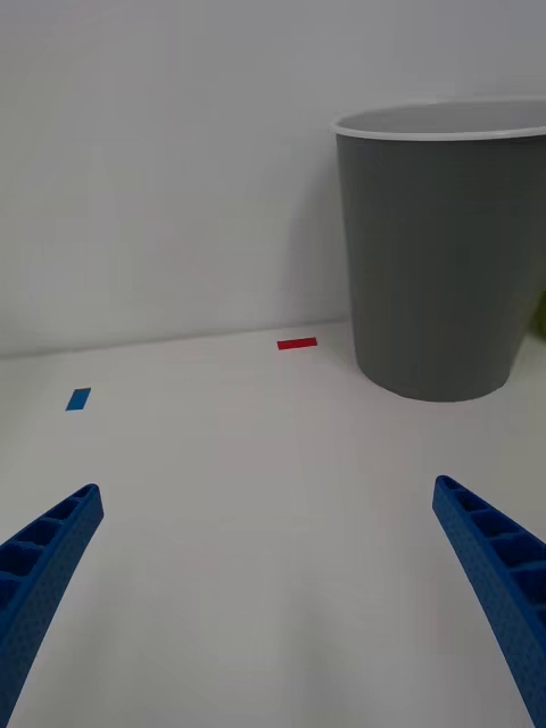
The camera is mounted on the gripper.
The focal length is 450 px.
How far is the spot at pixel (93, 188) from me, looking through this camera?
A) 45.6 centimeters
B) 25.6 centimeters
A
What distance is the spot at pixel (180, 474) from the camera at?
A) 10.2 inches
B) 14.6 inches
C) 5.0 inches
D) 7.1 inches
B
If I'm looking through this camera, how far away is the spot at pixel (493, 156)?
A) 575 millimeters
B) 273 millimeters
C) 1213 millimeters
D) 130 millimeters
B
